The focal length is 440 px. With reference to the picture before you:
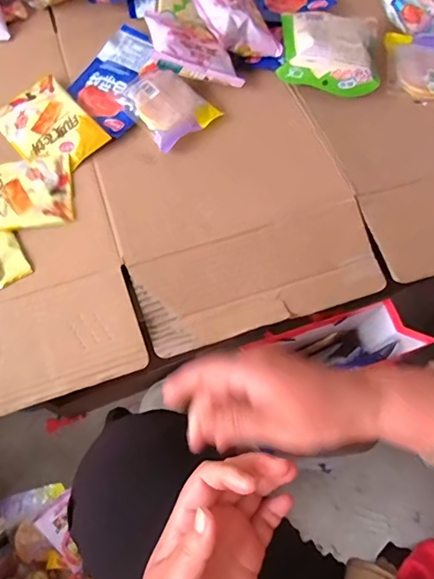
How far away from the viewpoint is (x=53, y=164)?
1.747 ft

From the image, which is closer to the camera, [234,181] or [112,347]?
[112,347]

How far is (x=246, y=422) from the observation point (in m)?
0.323

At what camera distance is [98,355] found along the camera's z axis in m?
0.470

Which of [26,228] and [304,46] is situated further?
[304,46]

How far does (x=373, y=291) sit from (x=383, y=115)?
24.7 centimetres

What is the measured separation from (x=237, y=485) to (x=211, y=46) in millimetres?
515

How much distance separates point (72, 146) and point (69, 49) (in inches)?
7.30

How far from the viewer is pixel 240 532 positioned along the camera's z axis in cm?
34.2

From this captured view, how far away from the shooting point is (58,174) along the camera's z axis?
527 mm

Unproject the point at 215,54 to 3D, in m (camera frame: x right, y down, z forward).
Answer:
(-0.002, -0.304, 0.559)

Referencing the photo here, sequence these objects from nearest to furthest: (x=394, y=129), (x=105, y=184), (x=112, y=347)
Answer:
(x=112, y=347) < (x=105, y=184) < (x=394, y=129)

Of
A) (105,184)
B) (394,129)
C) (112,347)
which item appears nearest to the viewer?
(112,347)

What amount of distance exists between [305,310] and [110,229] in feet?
0.786

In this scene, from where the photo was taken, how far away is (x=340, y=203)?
52.8cm

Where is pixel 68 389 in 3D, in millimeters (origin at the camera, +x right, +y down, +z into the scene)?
(-157, 105, 460)

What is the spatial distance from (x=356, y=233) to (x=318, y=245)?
46 mm

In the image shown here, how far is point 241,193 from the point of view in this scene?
0.529 m

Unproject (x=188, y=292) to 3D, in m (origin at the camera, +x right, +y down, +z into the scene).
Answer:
(-0.033, 0.002, 0.494)

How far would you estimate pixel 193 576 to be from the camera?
28.9 cm

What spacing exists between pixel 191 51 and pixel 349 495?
0.791 m

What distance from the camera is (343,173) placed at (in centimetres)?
54.3
